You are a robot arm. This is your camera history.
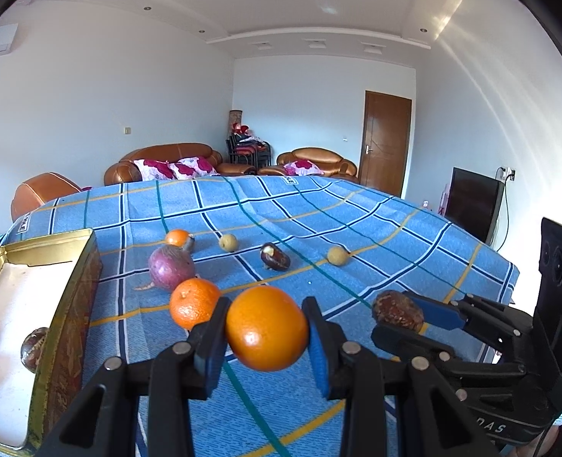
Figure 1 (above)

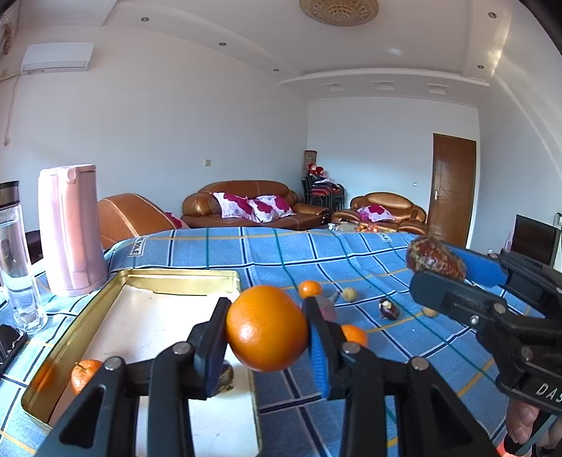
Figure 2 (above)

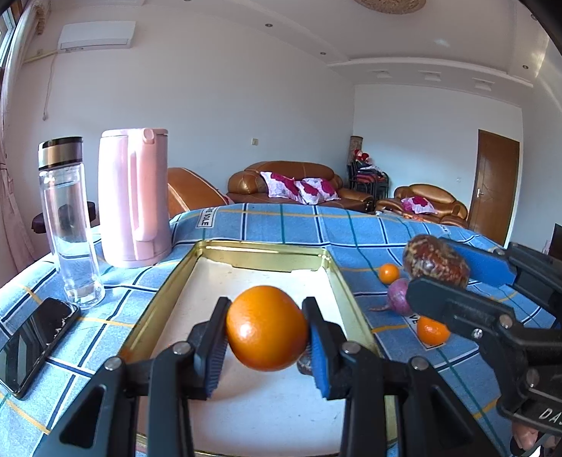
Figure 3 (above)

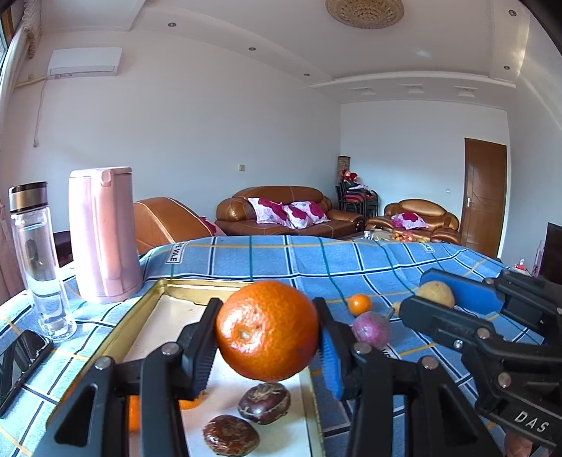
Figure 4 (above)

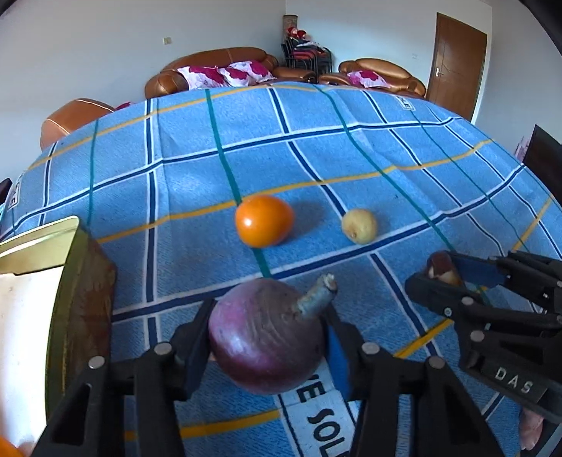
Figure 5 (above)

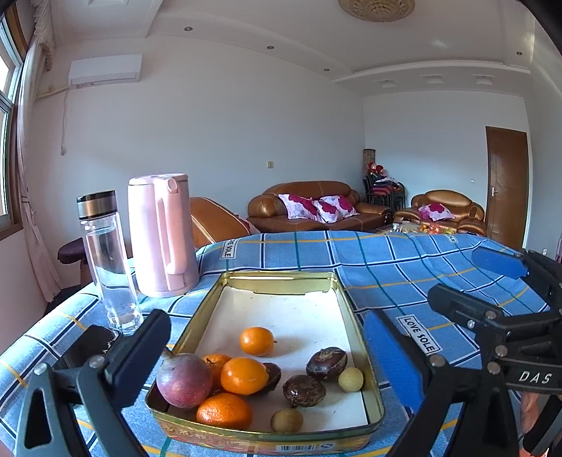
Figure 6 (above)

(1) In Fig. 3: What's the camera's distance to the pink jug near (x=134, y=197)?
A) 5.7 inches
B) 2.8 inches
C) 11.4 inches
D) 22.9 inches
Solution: C) 11.4 inches
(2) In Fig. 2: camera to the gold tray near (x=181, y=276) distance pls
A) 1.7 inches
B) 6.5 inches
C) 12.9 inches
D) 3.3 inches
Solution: C) 12.9 inches
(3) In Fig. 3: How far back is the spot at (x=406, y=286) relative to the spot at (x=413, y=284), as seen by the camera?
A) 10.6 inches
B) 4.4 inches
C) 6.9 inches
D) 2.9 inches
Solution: C) 6.9 inches
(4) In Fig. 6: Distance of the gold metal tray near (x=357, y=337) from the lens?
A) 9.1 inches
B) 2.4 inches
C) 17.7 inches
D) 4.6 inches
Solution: A) 9.1 inches
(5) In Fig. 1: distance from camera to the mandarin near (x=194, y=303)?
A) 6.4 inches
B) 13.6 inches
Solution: A) 6.4 inches
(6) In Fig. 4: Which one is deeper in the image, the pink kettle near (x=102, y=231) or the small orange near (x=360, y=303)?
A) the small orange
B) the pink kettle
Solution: A) the small orange
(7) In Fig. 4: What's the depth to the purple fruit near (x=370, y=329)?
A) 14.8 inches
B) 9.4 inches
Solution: B) 9.4 inches
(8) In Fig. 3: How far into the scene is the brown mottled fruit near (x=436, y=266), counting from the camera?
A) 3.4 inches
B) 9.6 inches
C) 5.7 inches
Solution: A) 3.4 inches
